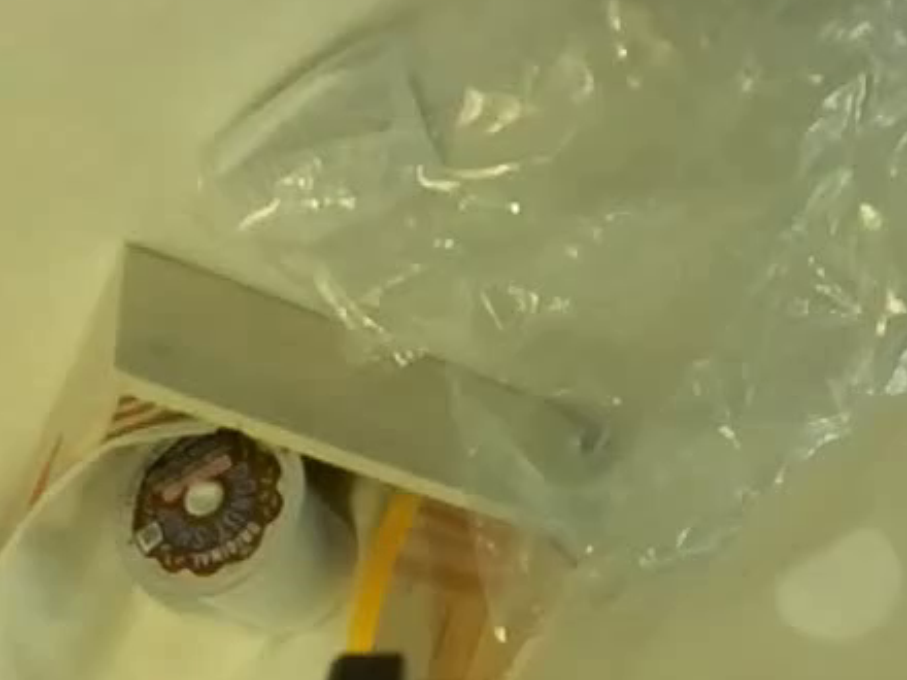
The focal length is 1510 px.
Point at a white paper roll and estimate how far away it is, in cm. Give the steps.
Position in the image: (240, 551)
Opposite edges: (130, 498), (352, 559)
Span in pixels = √((352 - 130)² + (559 - 498)²) = 230 px
Real span ≈ 5.5 cm
Distance from the camera = focal length × real span / span in pixels = 1510 × 5.5 / 230 = 36.1 cm
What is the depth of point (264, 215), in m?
0.362
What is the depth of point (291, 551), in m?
0.356
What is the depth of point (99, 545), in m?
0.367
